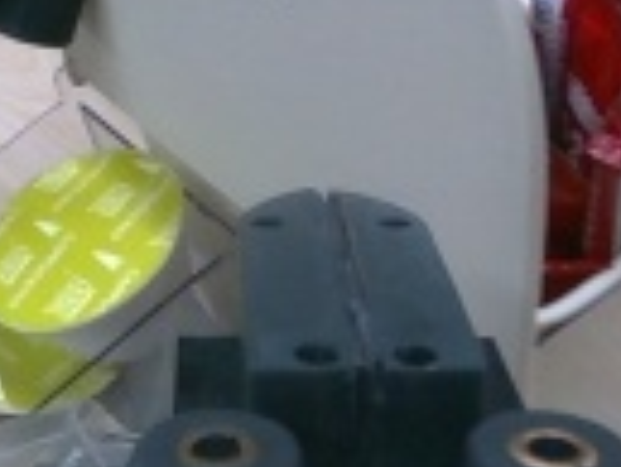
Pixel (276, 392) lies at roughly 0.084 meters from the camera.
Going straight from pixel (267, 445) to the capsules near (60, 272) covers 0.167 meters.
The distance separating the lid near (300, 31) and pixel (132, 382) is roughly 0.108 meters.
